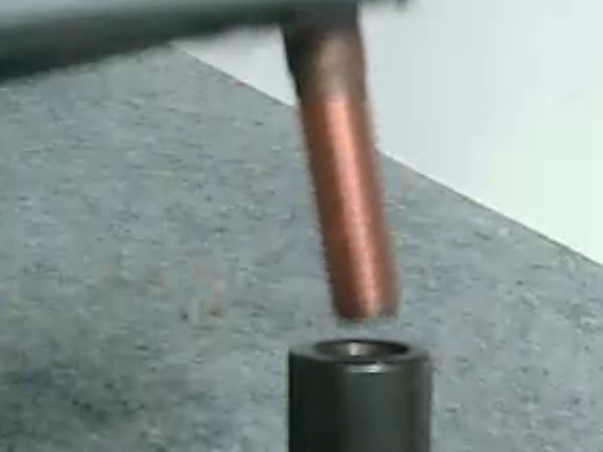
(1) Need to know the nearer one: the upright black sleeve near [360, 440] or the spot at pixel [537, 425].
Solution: the upright black sleeve near [360, 440]
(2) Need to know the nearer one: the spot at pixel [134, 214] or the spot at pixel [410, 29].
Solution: the spot at pixel [134, 214]
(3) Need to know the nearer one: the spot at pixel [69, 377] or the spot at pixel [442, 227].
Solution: the spot at pixel [69, 377]
